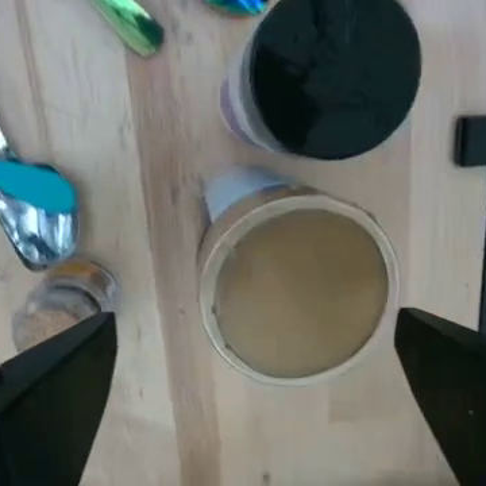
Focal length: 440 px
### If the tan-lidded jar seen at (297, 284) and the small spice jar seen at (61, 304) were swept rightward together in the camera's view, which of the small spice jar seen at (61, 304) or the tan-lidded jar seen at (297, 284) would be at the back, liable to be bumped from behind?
The small spice jar

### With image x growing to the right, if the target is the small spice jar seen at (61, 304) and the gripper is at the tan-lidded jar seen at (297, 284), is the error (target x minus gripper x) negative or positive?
Negative

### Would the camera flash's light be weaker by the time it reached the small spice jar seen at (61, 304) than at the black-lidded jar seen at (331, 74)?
Yes

